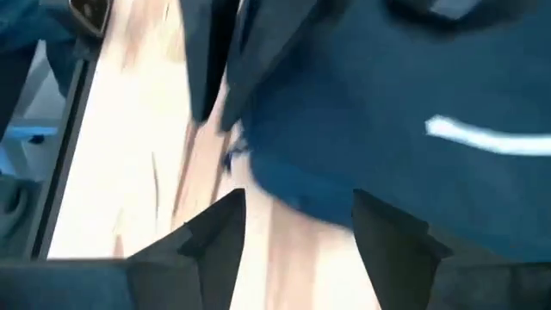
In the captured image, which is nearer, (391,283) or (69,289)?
(69,289)

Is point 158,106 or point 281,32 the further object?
point 158,106

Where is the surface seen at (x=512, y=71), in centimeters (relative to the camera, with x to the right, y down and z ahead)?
(20.4, -7.1, 23.8)

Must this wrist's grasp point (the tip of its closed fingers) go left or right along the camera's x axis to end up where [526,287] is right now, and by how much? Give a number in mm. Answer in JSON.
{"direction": "right", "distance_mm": 26}

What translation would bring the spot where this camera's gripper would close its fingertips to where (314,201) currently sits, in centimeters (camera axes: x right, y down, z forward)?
(2.5, 2.3, 14.1)

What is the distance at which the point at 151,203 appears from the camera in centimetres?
25.4

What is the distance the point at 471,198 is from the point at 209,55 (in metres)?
0.24

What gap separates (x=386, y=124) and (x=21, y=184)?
539mm

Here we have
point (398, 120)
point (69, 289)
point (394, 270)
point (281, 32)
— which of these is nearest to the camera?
point (69, 289)

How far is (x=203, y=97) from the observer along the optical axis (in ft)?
0.38

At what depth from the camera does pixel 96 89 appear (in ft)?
0.89

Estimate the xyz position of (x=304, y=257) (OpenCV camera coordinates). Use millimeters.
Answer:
(27, 93, 252)

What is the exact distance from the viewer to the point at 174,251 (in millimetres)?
61

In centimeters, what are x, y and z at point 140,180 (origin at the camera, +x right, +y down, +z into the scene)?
(-12.2, 2.4, 25.7)

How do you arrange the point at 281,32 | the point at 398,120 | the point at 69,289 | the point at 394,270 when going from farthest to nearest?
the point at 398,120 > the point at 281,32 > the point at 394,270 > the point at 69,289

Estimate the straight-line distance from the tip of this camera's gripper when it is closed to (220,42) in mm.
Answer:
72

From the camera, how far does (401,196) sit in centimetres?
23.8

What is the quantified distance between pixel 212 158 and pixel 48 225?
0.15 m

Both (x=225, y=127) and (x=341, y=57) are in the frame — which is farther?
(x=341, y=57)

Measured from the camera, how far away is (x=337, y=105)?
0.808ft

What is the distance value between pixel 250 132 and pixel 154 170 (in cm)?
9.6

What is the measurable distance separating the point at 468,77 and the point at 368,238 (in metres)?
0.23

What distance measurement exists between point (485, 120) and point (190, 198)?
0.27 m

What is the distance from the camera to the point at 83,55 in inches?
10.77

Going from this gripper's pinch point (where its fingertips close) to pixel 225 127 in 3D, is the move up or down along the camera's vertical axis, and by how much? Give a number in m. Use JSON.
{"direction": "up", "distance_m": 0.031}

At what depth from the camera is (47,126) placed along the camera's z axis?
84.5 centimetres

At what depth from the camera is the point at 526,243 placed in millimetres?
219
